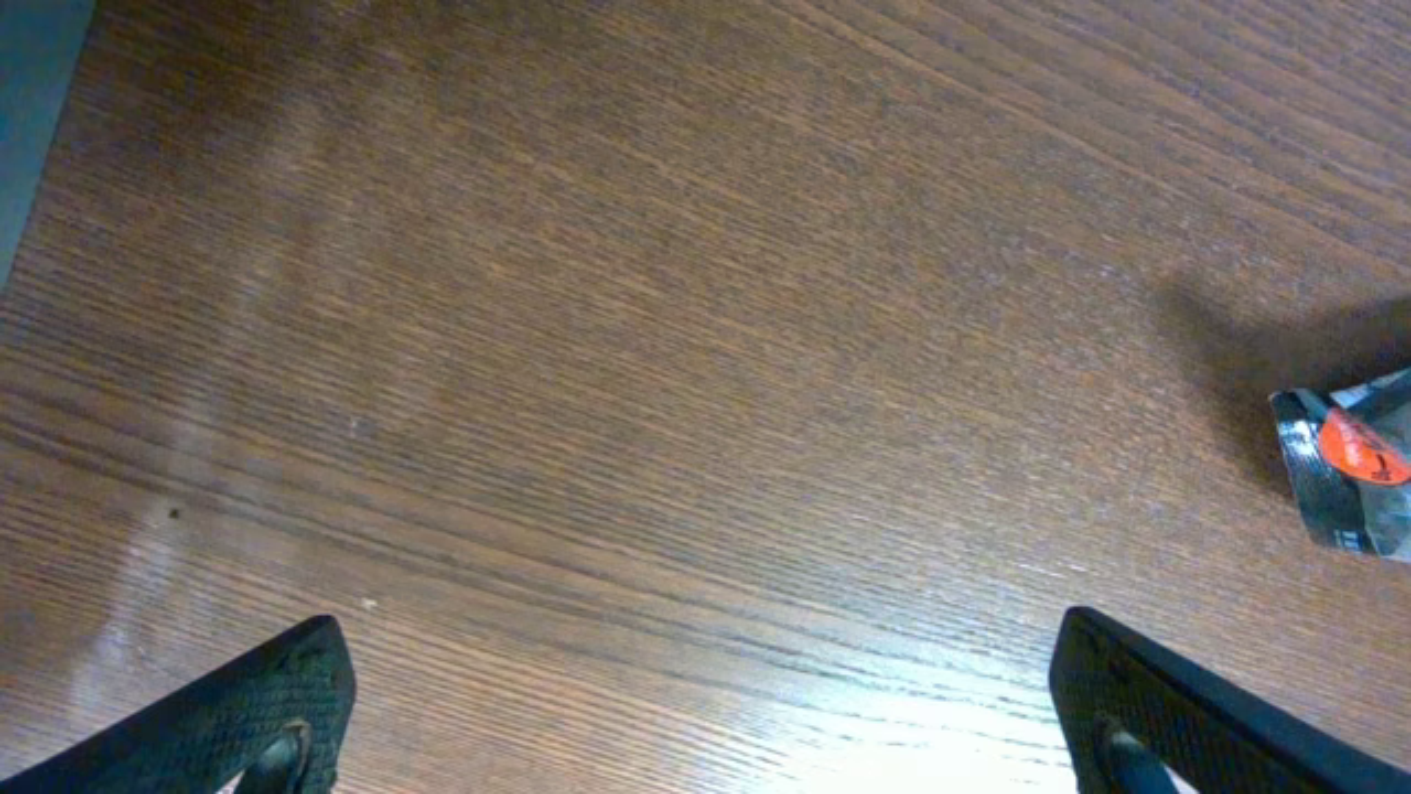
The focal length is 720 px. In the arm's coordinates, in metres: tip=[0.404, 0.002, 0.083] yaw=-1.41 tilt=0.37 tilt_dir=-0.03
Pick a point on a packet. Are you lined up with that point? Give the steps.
Packet: pixel (1345, 428)
Where the gripper would land: (678, 495)
Gap right in the image ~ 0.172 m
Gap up in the image ~ 0.019 m
Image right, in the arm's axes = (cos(yaw), sin(yaw)) = (cos(-1.41), sin(-1.41)) = (0.160, -0.987)
Image up, in the arm's axes = (-sin(yaw), cos(yaw)) = (0.987, 0.160)
Move = gap right * image right + gap up * image up = 0.172 * (0.160, -0.987) + 0.019 * (0.987, 0.160) = (0.046, -0.167) m
Goal = tip + move = (0.404, 0.002) + (0.046, -0.167) = (0.450, -0.165) m
Distance to move = sqrt(0.046**2 + (-0.167)**2) = 0.173 m
Lined up (within 0.02 m)? 0.173 >= 0.02, so no
